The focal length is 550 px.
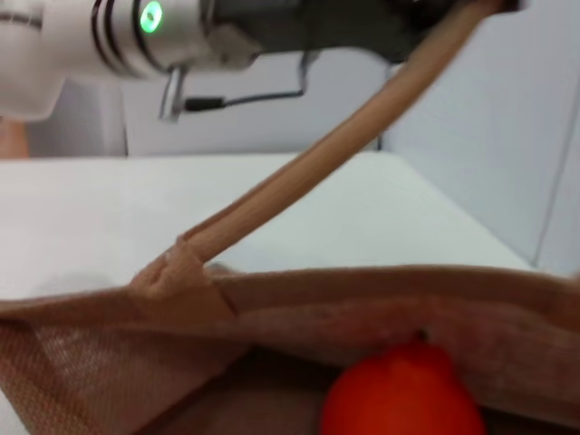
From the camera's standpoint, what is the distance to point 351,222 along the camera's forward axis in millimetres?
663

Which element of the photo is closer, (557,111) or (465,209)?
(557,111)

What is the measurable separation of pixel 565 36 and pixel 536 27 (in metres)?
0.040

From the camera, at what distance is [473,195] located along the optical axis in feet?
2.143

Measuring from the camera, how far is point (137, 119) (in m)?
0.819

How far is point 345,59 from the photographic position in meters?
0.827

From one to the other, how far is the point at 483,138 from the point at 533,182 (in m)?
0.094

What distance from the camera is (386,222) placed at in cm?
66.6

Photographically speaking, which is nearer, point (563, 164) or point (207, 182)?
point (563, 164)

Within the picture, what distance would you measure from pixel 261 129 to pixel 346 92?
14.3 cm

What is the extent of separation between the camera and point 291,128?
86.3 centimetres

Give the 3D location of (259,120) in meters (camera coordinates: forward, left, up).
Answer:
(0.849, 0.056, 0.151)

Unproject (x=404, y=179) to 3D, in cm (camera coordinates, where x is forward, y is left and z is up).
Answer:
(80.1, -15.8, 5.7)

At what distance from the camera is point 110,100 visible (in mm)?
802

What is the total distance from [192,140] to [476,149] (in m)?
0.424

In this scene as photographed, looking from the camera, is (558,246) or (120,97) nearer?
(558,246)

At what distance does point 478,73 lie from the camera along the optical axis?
617mm

